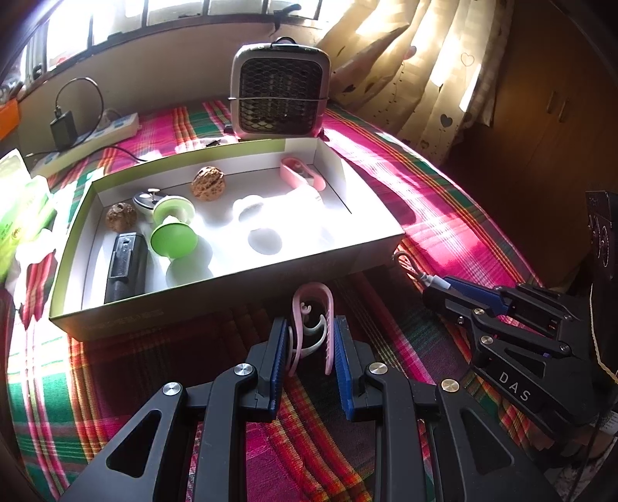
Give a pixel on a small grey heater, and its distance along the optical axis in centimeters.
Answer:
[281,93], 22.0 centimeters

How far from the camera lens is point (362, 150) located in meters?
0.305

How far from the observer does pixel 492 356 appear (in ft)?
0.261

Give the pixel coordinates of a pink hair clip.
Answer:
(314, 309)

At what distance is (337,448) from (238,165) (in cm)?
24.1

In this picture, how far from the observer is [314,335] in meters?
0.124

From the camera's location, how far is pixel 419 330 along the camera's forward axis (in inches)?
5.87

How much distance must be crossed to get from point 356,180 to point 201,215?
0.433 feet

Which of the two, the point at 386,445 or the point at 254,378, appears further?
the point at 254,378

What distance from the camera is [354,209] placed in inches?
7.92

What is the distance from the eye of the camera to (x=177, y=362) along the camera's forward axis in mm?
113

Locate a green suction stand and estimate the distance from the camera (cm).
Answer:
(173, 228), 13.0 cm

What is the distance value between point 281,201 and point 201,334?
0.128 metres

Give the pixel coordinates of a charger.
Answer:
[63,131]

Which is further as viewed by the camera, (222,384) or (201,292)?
(201,292)

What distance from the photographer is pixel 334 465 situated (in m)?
0.091

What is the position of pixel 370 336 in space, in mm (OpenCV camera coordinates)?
(39, 47, 142)

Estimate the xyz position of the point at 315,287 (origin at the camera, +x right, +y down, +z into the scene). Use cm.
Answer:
(0.4, 1.3, 12.6)

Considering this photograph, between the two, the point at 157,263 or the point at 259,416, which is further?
the point at 157,263

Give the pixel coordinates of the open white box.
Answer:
(232, 288)

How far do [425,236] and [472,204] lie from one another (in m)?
0.150

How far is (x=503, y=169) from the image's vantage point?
1.992 ft
